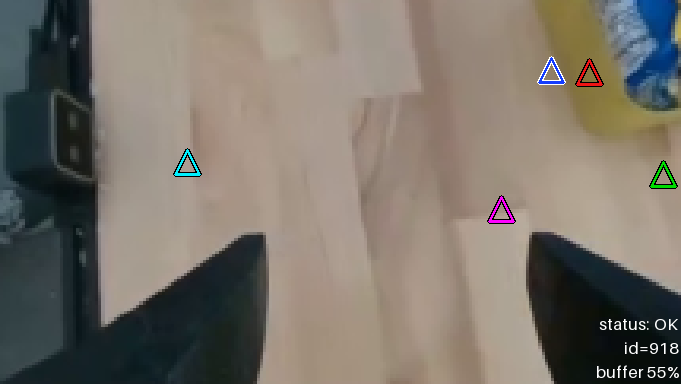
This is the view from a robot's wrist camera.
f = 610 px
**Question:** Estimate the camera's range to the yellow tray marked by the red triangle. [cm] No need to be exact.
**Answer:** about 33 centimetres

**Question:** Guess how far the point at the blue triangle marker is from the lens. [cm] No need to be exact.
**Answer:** about 36 centimetres

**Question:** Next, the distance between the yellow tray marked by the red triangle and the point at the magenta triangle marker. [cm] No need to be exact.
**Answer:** about 9 centimetres

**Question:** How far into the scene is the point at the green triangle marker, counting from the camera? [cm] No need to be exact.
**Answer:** about 35 centimetres

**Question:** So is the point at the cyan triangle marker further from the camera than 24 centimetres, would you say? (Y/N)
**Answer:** Y

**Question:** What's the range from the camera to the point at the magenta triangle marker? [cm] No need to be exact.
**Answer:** about 35 centimetres

